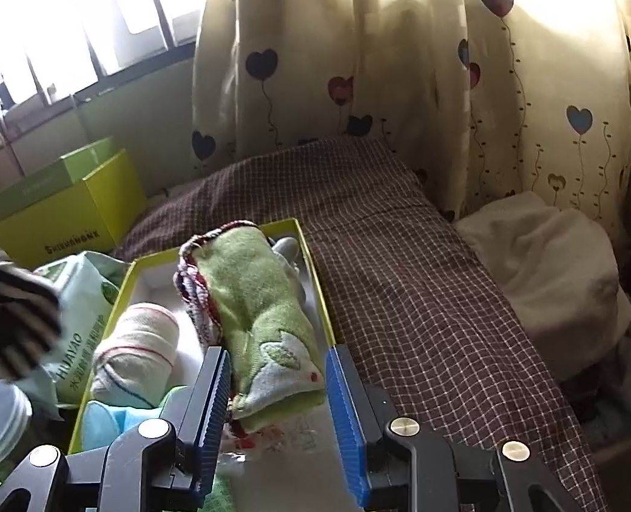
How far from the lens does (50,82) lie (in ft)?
1.692

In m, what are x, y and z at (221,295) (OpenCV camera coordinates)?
(-0.046, 0.020, 0.179)

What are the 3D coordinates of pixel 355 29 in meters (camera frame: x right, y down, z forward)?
(0.063, -0.311, 0.445)

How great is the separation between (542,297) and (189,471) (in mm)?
468

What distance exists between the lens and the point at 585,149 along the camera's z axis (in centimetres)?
49.7

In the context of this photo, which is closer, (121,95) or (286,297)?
(286,297)

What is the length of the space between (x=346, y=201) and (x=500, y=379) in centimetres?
25.9

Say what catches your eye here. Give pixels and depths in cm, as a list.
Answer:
- green towel (269, 326): 16.7 cm
- checked blanket (428, 272): 27.8 cm

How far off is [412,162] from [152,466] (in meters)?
0.602

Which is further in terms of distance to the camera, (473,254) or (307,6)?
(307,6)

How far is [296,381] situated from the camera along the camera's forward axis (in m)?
0.149

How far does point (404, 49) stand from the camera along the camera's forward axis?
49.5 centimetres

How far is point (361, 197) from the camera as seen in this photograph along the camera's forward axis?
39.3 centimetres

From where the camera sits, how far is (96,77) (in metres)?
0.514

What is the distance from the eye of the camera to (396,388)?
0.644 feet

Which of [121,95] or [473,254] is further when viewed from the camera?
[121,95]

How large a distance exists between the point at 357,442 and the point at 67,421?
23.4 cm

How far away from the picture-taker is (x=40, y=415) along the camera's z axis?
17.9cm
